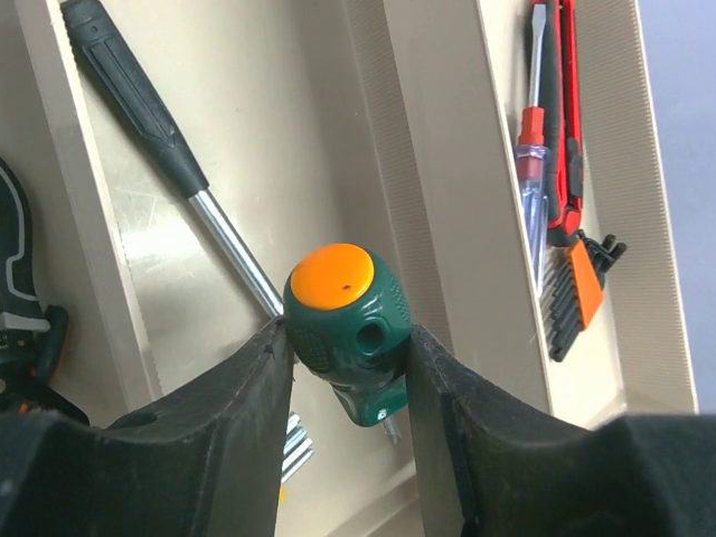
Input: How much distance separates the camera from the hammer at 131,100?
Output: 18.7cm
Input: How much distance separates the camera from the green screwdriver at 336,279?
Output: 13.2cm
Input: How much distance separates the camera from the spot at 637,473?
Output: 3.4cm
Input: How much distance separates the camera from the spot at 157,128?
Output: 19.1cm
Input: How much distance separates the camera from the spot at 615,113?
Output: 27.6cm
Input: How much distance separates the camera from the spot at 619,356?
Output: 30.3cm
